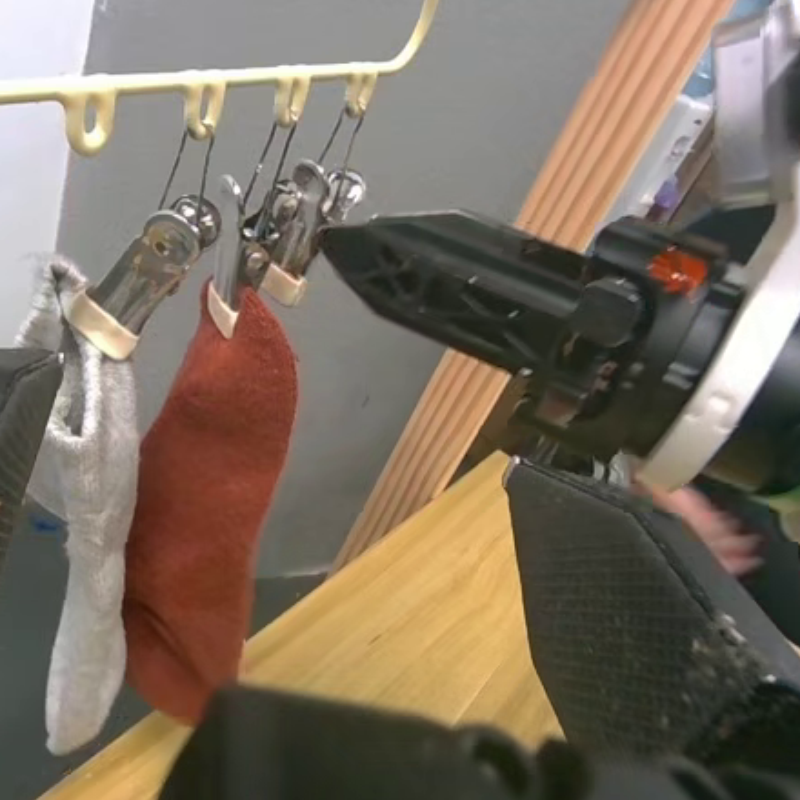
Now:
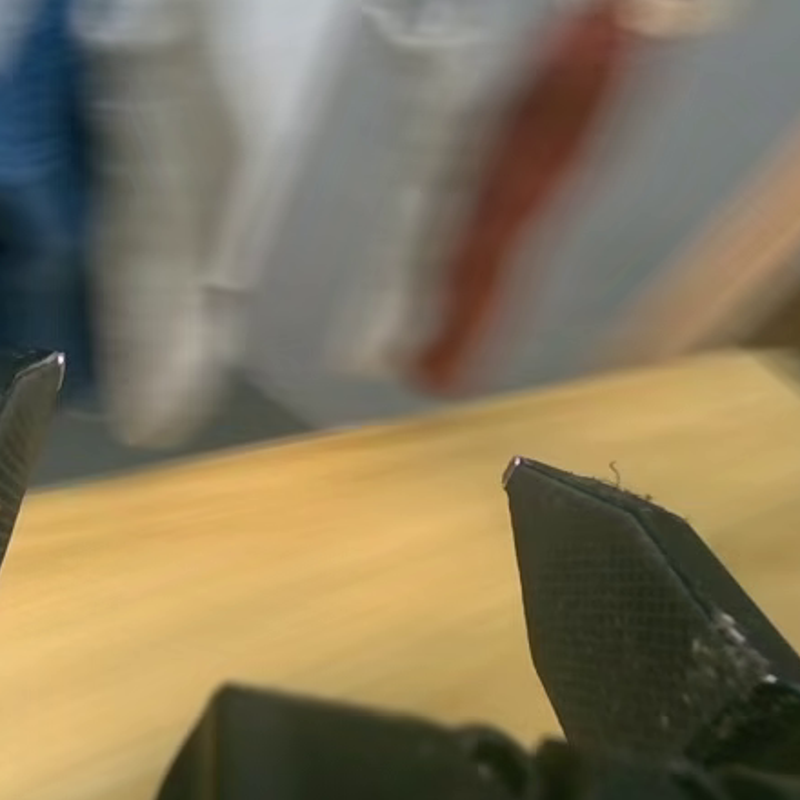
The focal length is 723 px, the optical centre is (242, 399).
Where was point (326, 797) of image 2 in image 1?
on the gripper
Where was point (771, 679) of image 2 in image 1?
on the gripper
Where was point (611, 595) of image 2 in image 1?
on the gripper
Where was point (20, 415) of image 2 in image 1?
on the gripper
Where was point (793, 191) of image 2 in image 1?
hidden
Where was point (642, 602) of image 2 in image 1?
on the gripper
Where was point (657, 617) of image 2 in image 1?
on the gripper
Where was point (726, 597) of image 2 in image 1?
on the gripper
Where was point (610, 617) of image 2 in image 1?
on the gripper
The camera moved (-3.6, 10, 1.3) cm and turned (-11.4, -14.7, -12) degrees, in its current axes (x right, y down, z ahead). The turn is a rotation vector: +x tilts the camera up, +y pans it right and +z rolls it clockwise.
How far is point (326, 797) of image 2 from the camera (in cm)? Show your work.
Same point in image 1: it moves with the camera, so can't triangulate
Estimated depth ~ 4.7 cm
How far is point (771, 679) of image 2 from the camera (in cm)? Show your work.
Same point in image 1: it moves with the camera, so can't triangulate
Estimated depth ~ 6.0 cm
